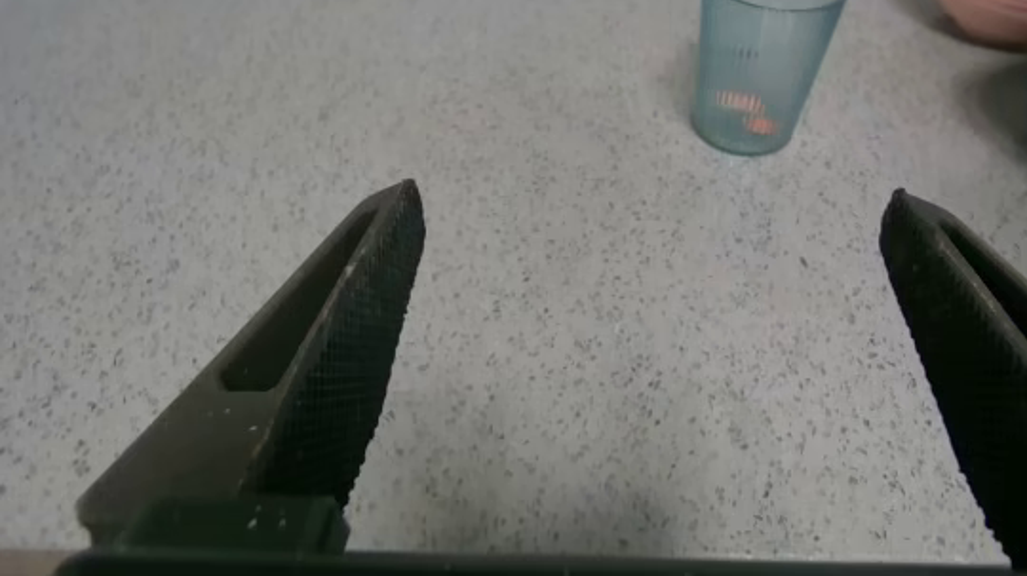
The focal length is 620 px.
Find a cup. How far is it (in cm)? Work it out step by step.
Location: (773, 46)
Endpoints: (699, 45), (822, 57)
Apparent span = sqrt((822 - 699)**2 + (57 - 45)**2) = 124 px
Actual span ~ 7.2 cm
Depth = focal length * actual span / apparent span = 620 * 7.2 / 124 = 36.0 cm
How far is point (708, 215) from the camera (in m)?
0.374
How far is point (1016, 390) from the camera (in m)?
0.081
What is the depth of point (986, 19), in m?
0.493
